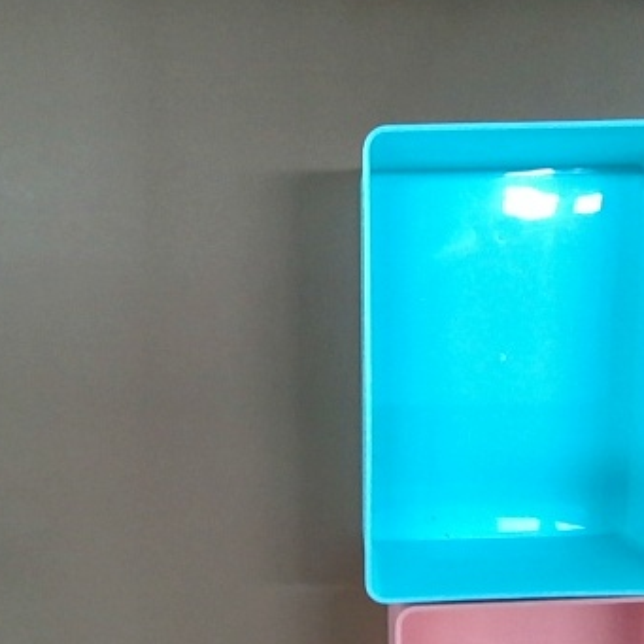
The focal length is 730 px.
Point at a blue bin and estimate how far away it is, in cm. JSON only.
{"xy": [546, 261], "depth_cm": 56.9}
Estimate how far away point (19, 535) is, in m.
0.602
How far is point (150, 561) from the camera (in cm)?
60.7
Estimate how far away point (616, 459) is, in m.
0.595
